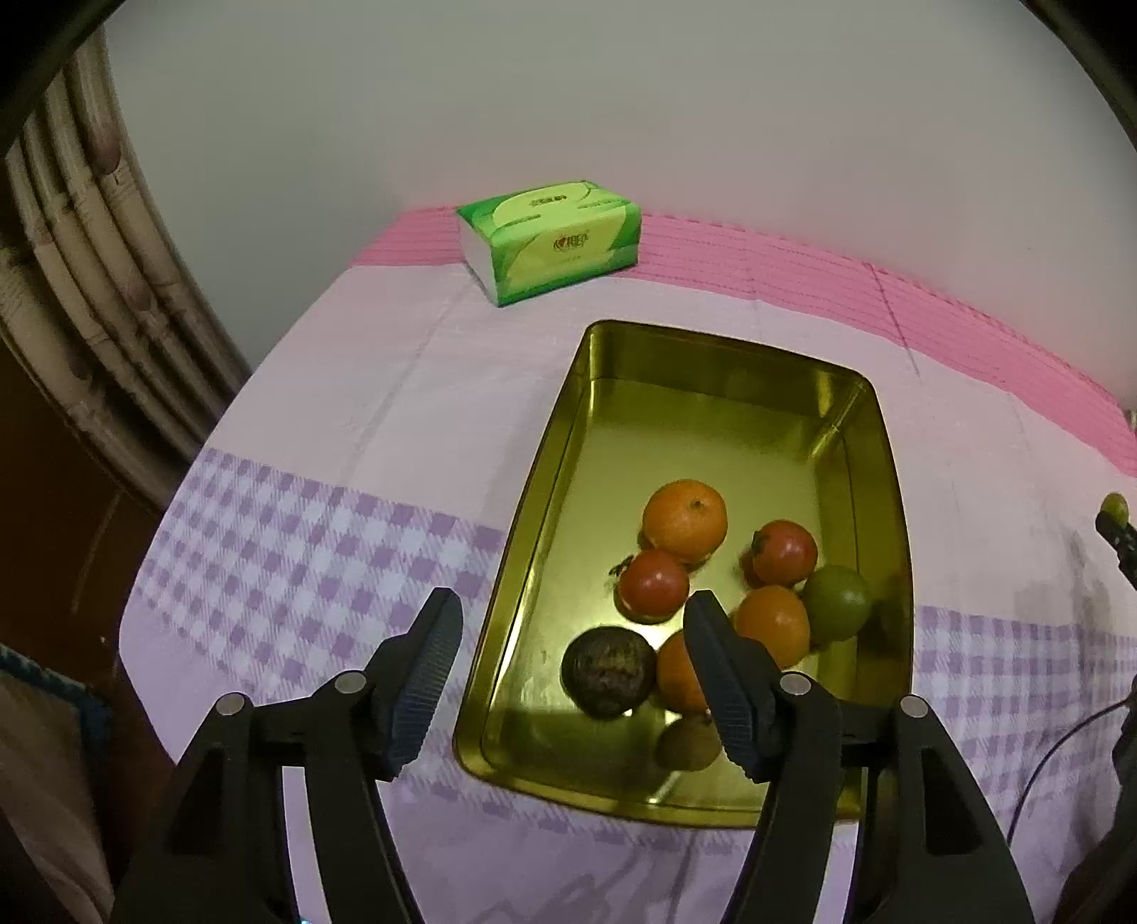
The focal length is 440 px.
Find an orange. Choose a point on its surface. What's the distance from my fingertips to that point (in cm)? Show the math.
Where the fingertips would meet: at (570, 594), depth ≈ 13.1 cm
Orange: at (684, 514), depth ≈ 19.0 cm
Forward = object depth - fingertip depth = 19.0 - 13.1 = 5.9 cm
Right of the fingertips ≈ 5.1 cm
Down from the fingertips ≈ -2.0 cm
Distance = √(forward² + right² + down²) = √(5.9² + 5.1² + (-2.0)²) = 8.1 cm
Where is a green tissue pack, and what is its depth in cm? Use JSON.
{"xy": [531, 242], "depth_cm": 28.8}
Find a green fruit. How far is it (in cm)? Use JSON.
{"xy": [838, 604], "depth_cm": 16.2}
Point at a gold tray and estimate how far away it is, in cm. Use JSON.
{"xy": [783, 431], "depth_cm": 24.6}
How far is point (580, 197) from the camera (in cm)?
30.4
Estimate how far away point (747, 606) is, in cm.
17.2
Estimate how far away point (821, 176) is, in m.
0.311
